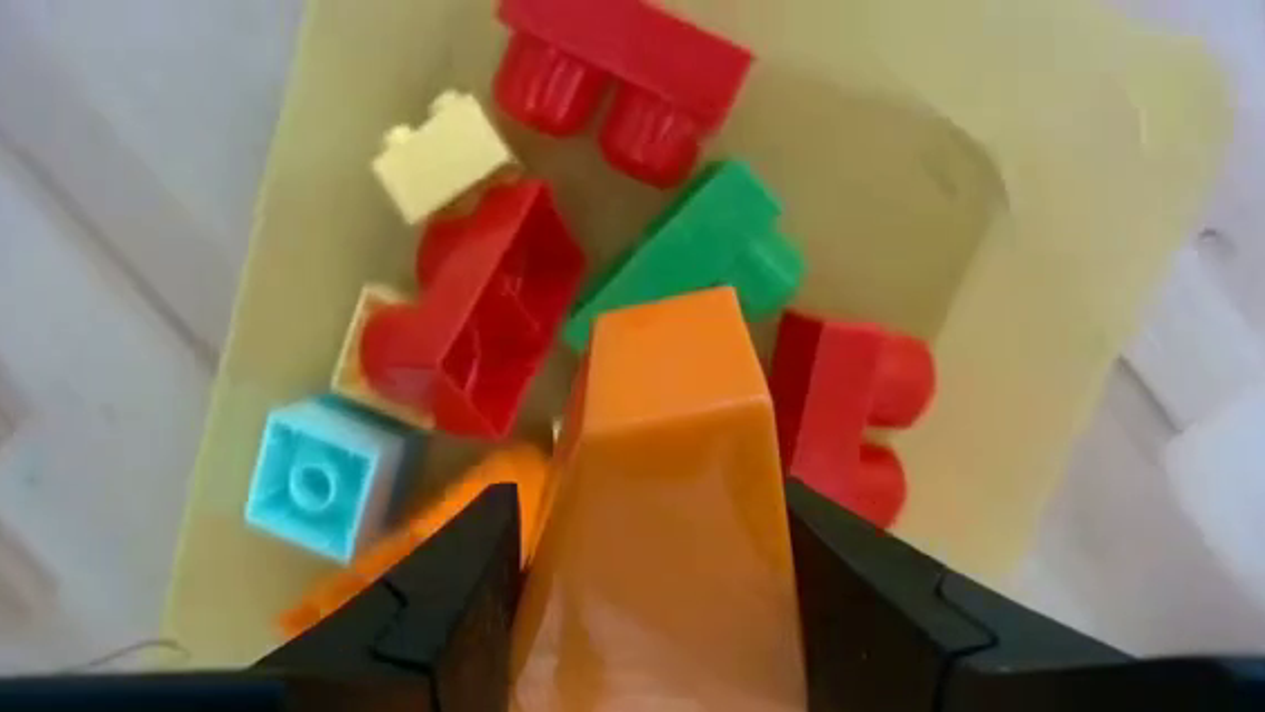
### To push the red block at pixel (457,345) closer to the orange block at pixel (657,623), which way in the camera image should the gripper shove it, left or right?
right

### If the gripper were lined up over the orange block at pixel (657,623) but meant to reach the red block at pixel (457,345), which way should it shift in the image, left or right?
left

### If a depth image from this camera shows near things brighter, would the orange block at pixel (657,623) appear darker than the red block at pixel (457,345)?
no

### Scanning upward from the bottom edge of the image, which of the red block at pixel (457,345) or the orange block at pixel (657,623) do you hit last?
the red block

